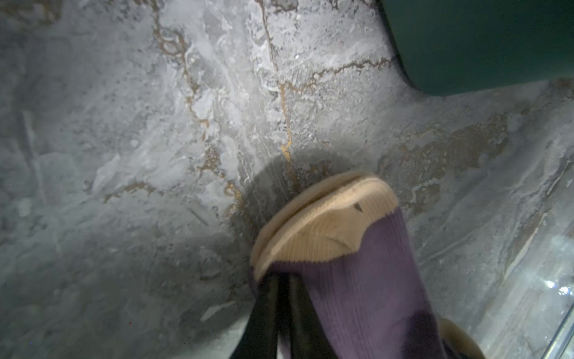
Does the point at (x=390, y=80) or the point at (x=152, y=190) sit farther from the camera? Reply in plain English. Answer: The point at (x=390, y=80) lies farther out.
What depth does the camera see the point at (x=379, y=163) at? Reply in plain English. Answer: Estimated at 4.4 inches.
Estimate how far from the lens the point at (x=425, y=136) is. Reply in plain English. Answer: Maybe 4.7 inches.
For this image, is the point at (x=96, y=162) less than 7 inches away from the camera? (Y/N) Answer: Y.
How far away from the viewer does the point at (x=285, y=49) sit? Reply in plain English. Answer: 3.5 inches, roughly.
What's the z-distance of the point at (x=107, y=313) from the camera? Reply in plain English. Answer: 3.2 inches, roughly.
